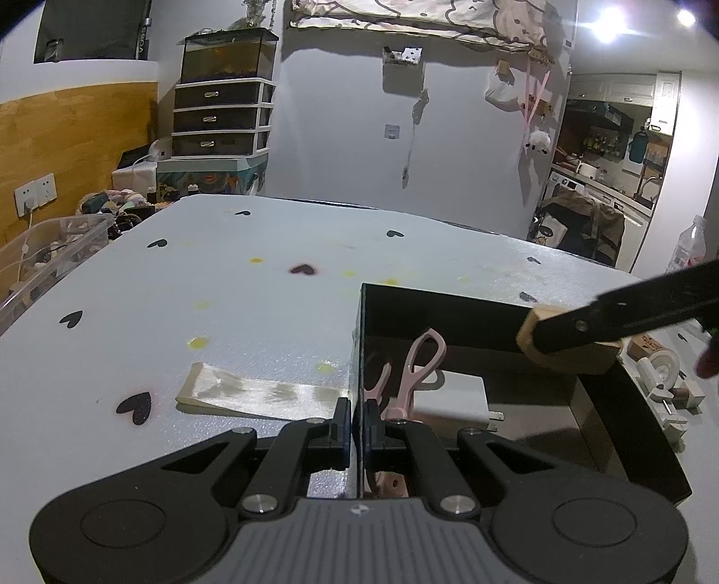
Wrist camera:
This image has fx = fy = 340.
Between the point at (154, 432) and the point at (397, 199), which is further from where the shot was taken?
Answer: the point at (397, 199)
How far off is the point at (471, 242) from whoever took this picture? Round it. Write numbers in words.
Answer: fifty-three centimetres
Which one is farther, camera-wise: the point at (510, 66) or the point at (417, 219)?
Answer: the point at (510, 66)
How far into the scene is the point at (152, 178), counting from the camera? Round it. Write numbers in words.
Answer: ninety centimetres
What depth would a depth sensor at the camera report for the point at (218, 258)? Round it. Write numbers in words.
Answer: thirty-seven centimetres
